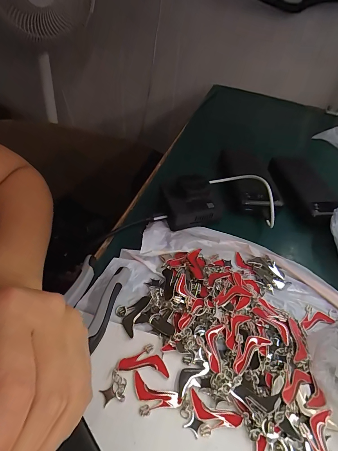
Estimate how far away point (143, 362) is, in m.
0.246
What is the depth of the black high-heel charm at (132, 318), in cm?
27.9
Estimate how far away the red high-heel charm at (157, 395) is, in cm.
22.7
